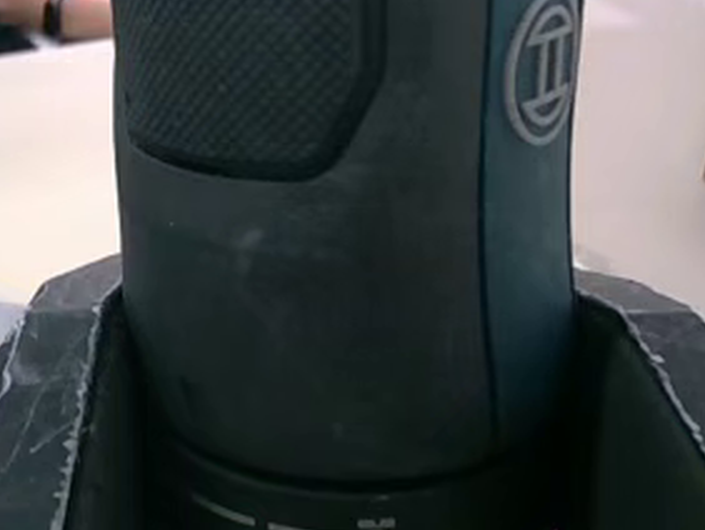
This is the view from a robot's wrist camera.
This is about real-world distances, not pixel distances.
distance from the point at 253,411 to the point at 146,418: 1.2 cm
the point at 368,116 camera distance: 6.4 cm
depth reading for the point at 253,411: 7.4 cm
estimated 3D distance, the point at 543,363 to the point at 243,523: 2.6 cm
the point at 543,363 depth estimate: 7.9 cm
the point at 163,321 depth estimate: 7.5 cm
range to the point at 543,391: 8.0 cm
